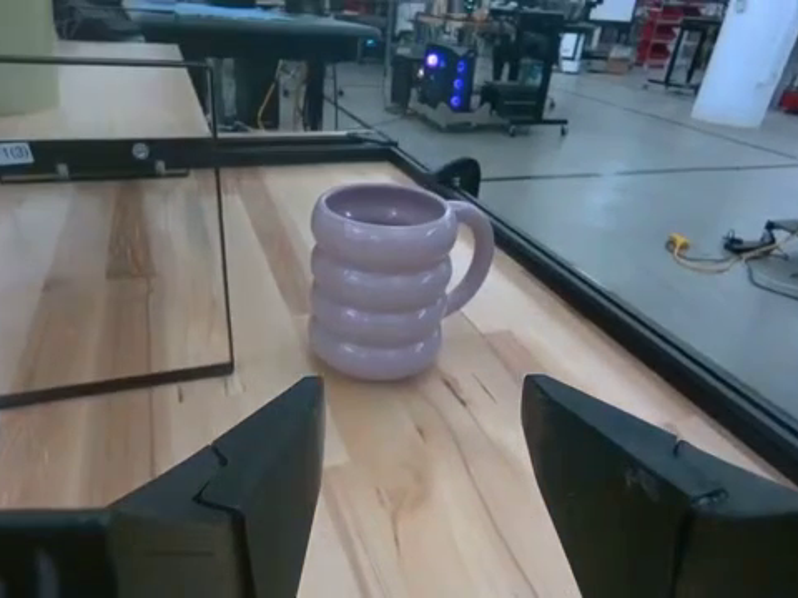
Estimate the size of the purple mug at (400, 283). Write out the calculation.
True size ~ 12.2 cm
Opposite edges: (399, 378), (403, 187)
Apparent size = sqrt((403 - 399)**2 + (378 - 187)**2) = 191 px
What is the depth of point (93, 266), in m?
0.449
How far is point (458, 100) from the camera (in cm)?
441.2
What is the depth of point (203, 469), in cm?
6.7
